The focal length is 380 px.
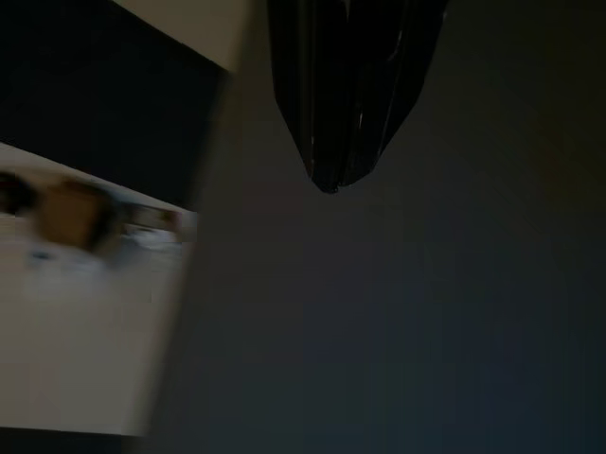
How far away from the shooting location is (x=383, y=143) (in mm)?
84
